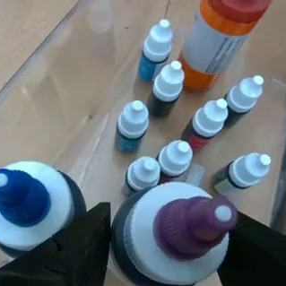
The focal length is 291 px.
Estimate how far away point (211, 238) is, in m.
0.061
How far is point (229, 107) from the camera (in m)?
0.184
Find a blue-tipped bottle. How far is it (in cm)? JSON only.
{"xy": [18, 202], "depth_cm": 7.7}
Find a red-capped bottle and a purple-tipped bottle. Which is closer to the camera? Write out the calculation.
Red-capped bottle: at (220, 37), depth ≈ 17.1 cm
Purple-tipped bottle: at (179, 234), depth ≈ 6.7 cm
Compare the depths: 6.7 < 17.1
Closer: purple-tipped bottle
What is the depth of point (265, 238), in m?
0.073
